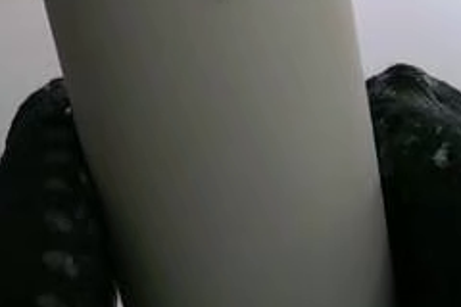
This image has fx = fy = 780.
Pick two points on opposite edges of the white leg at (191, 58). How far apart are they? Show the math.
Physical size ≈ 2.6 cm
Endpoints: (69, 79), (355, 32)
Size in the image = √((355 − 69)² + (79 − 32)²) = 290 px
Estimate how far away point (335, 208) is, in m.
0.067
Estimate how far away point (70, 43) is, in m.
0.070
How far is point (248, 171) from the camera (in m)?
0.066
